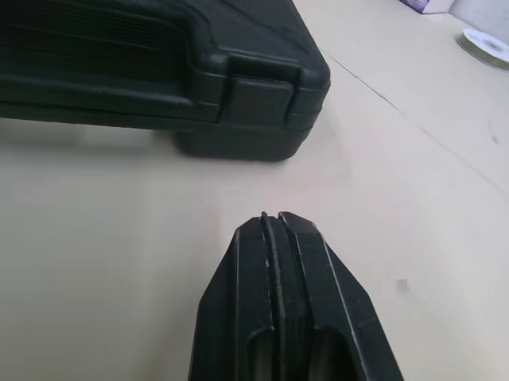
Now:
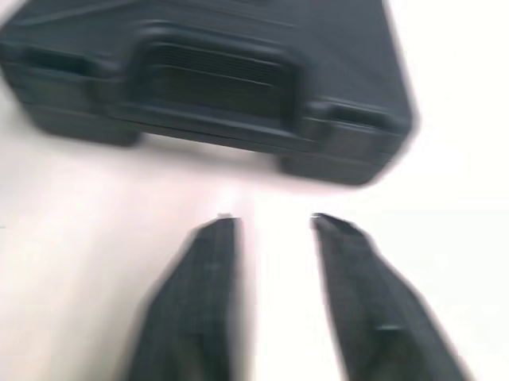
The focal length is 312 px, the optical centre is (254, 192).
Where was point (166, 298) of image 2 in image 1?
on the gripper
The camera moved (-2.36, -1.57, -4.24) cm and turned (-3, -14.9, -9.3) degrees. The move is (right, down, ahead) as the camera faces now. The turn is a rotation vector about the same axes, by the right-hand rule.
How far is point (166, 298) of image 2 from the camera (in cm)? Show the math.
Match in image 1: it moves with the camera, so can't triangulate
Estimated depth ~ 6.1 cm
